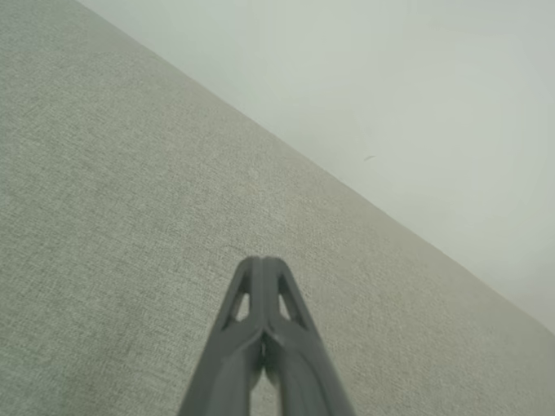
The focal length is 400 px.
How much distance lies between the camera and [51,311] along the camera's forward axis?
153 millimetres

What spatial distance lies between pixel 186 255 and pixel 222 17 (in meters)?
0.432

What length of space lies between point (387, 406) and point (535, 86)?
55.2 cm

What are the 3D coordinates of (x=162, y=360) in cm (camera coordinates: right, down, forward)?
(-5.1, 6.8, 16.8)

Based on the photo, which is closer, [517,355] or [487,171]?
[517,355]

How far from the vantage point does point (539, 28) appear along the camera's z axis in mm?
552

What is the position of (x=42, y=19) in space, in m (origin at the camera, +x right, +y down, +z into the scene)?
(-0.189, -0.153, 0.308)

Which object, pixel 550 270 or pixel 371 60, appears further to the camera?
pixel 550 270

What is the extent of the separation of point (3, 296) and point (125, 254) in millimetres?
58

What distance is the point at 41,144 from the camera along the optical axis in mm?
209

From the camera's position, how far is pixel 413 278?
381mm

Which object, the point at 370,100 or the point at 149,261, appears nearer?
the point at 149,261

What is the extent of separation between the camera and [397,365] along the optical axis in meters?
0.269

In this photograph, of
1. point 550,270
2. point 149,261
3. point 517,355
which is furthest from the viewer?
point 550,270

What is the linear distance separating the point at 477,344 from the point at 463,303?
5.7cm

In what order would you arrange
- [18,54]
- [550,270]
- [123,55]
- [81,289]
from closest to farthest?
[81,289] < [18,54] < [123,55] < [550,270]

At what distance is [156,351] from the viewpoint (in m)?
0.170

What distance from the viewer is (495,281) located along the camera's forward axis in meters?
0.795

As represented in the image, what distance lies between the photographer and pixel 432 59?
0.573 meters

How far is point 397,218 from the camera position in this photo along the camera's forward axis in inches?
28.30

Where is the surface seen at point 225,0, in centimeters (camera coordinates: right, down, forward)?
(-6.9, -27.4, 53.1)

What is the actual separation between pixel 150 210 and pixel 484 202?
25.08 inches

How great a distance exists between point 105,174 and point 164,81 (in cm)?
16.6
